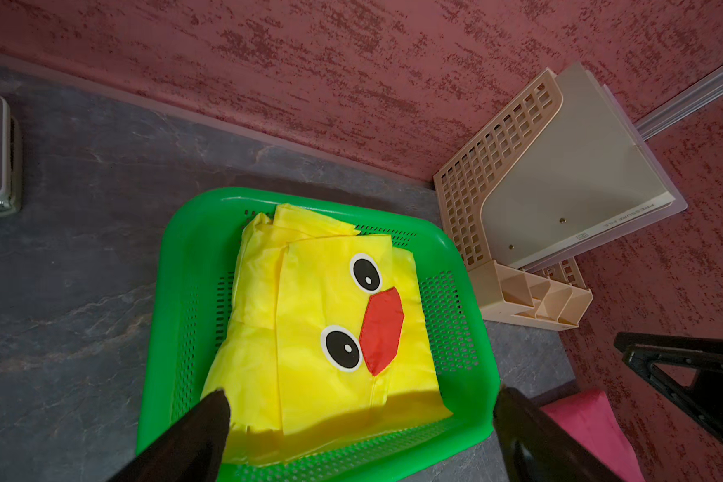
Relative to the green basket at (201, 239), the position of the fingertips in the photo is lower.
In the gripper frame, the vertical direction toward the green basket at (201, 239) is down.
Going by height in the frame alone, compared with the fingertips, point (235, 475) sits lower.
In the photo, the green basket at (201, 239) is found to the left of the gripper.
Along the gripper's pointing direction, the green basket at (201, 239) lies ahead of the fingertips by 183mm.
